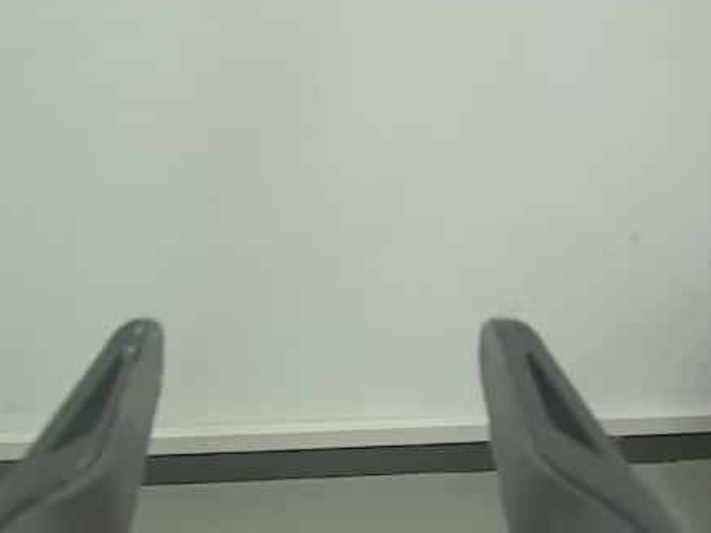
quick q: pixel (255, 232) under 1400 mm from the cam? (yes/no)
Yes.
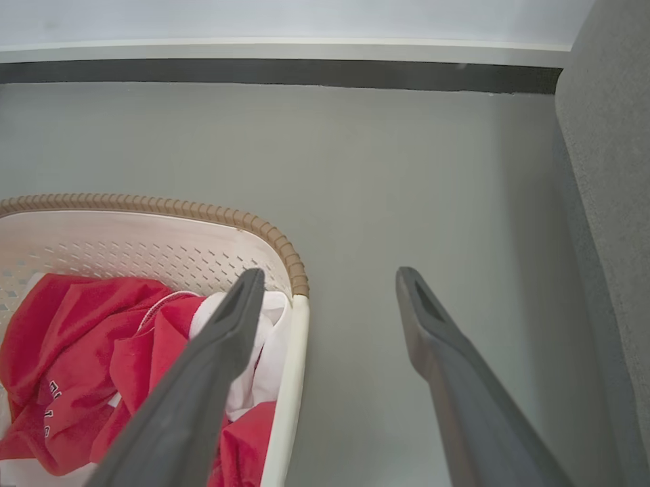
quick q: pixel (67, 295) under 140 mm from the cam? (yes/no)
No.
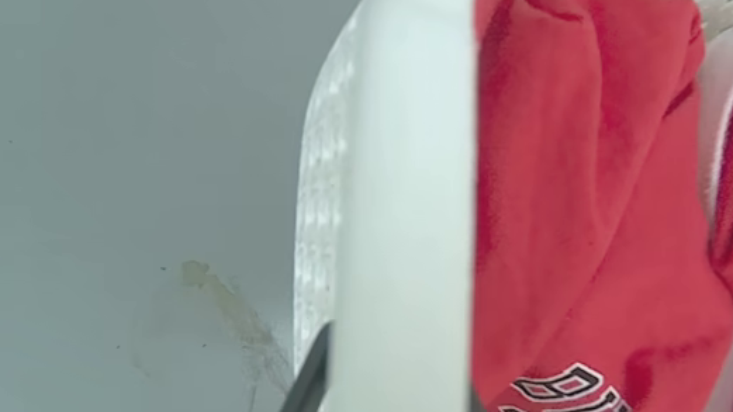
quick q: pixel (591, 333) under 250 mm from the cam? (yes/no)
Yes.
